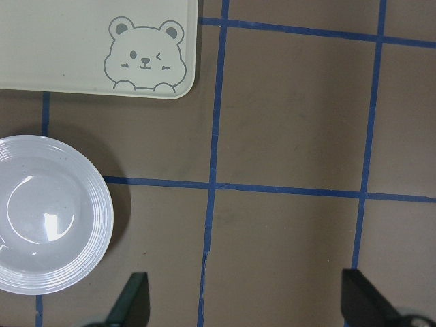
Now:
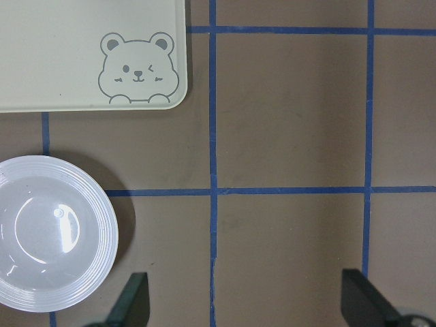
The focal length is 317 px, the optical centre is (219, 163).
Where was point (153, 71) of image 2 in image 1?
[161, 60]
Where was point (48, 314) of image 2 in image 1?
[35, 297]
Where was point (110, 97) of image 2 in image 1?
[115, 82]
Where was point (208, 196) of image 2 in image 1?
[206, 190]
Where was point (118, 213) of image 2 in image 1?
[114, 200]
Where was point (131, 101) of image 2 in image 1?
[136, 88]
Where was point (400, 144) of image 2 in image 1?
[398, 152]
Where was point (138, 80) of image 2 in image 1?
[145, 67]
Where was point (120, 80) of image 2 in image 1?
[127, 65]
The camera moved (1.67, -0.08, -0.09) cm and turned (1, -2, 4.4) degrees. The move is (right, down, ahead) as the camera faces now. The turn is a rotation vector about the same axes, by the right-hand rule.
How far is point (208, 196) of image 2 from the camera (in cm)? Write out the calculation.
Same point in image 1: (206, 190)
Lens distortion: small
With the camera's turn undone = (206, 190) rotated by (-1, 2, -4.4) degrees = (219, 196)
Disparity in x = 219 - 208 = 11 px
Pixels from centre = 219 - 219 = 0 px
Depth = (focal length * move right - pixels from centre * move ahead) / disparity = (317 * 1.67 - 0 * (-0.09)) / 11 = (529.39 - 0) / 11 = 529.39 / 11 = 48.1 cm
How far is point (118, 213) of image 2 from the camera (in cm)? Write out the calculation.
Same point in image 1: (114, 200)
Lens distortion: small
With the camera's turn undone = (114, 200) rotated by (-1, 2, -4.4) degrees = (129, 213)
Disparity in x = 129 - 118 = 11 px
Pixels from centre = 129 - 219 = -90 px
Depth = (focal length * move right - pixels from centre * move ahead) / disparity = (317 * 1.67 - (-90) * (-0.09)) / 11 = (529.39 - 8.1) / 11 = 521.29 / 11 = 47.4 cm
